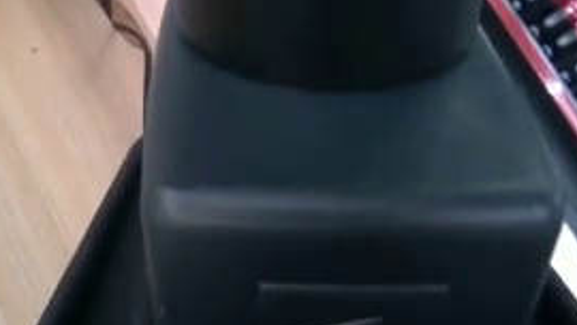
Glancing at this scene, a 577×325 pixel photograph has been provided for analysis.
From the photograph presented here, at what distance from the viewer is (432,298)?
0.06m

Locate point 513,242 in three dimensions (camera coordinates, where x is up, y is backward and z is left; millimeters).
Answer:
(-7, -61, -19)

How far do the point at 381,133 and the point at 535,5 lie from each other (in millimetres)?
1811

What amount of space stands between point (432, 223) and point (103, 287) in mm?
46

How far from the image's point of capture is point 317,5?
0.212ft

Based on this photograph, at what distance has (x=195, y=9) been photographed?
0.07 metres

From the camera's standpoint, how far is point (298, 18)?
0.07 meters

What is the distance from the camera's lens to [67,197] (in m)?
0.28

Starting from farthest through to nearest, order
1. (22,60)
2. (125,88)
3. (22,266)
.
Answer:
(125,88) > (22,60) > (22,266)

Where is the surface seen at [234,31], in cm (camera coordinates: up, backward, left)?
(1.3, -6.8, 0.5)

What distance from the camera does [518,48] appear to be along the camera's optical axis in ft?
6.04

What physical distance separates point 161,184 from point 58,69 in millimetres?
299

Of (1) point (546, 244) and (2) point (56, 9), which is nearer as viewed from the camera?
(1) point (546, 244)

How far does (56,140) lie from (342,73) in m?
0.26

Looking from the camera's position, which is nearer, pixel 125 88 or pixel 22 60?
pixel 22 60

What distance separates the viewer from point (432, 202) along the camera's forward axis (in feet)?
0.20

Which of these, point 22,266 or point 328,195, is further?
point 22,266

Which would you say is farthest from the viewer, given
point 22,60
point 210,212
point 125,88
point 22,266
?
point 125,88

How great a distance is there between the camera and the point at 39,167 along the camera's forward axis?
279 mm

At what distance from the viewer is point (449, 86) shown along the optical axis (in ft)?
0.23

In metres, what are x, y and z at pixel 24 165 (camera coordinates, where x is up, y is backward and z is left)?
(-0.002, -0.270, 0.104)

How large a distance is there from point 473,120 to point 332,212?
1.8 cm

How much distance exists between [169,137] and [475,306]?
3.2 centimetres
